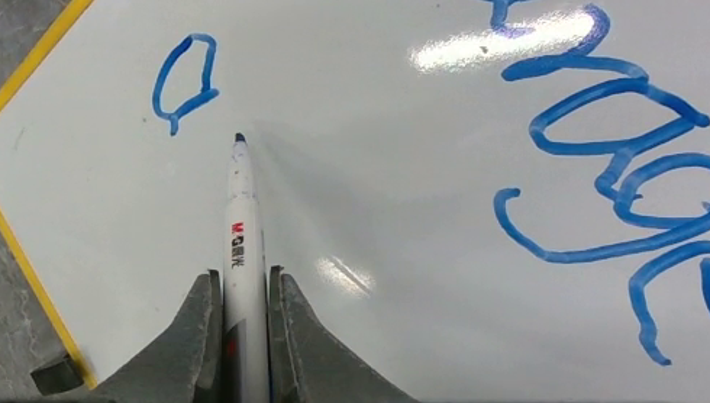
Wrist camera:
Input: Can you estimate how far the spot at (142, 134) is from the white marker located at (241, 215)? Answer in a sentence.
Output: The straight-line distance between the white marker located at (241, 215) and the spot at (142, 134) is 7.3 cm.
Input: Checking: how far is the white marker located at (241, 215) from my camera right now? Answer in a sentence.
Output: The depth of the white marker located at (241, 215) is 15.5 cm.
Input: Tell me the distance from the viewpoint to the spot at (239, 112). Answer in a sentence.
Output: The spot at (239, 112) has a depth from the camera of 19.1 cm.
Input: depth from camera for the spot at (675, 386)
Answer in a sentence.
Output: The spot at (675, 386) sits 16.7 cm from the camera.
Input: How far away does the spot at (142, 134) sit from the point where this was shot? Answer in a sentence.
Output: The camera sees the spot at (142, 134) at a depth of 20.7 cm.
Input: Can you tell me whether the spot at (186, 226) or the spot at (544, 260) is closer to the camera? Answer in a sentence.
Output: Of the two, the spot at (186, 226) and the spot at (544, 260), the one nearest the camera is the spot at (544, 260).
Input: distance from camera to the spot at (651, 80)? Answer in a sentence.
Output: The camera sees the spot at (651, 80) at a depth of 15.0 cm.
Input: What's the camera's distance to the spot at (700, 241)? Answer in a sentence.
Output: The spot at (700, 241) lies at roughly 15.6 cm from the camera.
